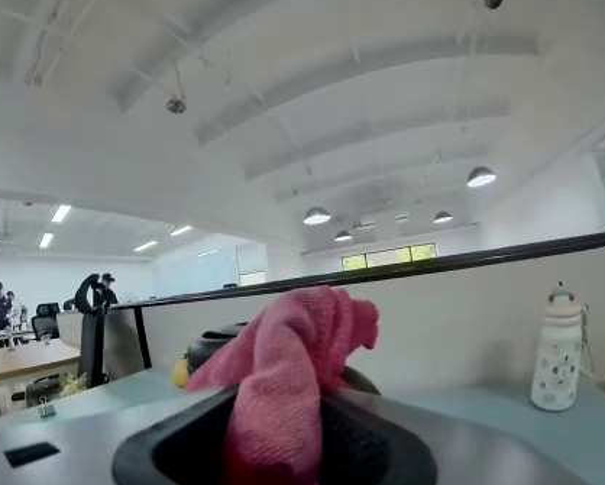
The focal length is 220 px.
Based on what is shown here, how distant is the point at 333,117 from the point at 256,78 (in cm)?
150.2

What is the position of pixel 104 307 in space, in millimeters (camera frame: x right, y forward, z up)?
(-779, 637, -235)

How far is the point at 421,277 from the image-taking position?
400mm

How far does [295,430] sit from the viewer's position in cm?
6.6

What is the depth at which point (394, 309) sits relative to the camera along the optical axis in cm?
40.9

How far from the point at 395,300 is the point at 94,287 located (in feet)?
3.541

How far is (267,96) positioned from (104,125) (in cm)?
219.2

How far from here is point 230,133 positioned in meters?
3.488

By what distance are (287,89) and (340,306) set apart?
3.594 metres

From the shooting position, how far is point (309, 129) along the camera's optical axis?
12.571 ft

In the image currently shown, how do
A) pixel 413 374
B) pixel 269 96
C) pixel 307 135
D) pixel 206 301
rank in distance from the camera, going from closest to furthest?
pixel 413 374, pixel 206 301, pixel 269 96, pixel 307 135

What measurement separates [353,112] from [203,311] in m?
3.984

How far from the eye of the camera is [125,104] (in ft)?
6.786

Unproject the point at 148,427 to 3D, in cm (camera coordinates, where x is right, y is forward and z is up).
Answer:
(-4.9, 4.5, -5.9)

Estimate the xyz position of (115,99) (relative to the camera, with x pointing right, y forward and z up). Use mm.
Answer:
(-2259, 1979, 1918)

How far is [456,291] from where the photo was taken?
373 millimetres

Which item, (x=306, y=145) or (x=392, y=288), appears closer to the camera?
(x=392, y=288)

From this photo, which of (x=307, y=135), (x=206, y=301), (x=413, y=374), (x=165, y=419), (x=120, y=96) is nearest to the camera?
(x=165, y=419)

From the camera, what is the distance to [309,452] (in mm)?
63

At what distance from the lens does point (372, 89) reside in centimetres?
304.3

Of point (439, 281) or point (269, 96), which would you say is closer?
point (439, 281)

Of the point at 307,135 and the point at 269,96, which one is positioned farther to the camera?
the point at 307,135

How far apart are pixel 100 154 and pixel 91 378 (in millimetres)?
2577
